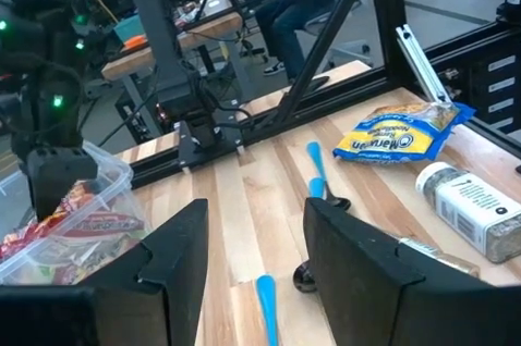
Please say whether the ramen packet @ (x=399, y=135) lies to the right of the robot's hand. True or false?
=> True.
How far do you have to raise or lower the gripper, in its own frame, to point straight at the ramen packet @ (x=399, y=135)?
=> 76 millimetres down.
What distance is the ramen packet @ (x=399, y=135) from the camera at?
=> Approx. 451 millimetres.
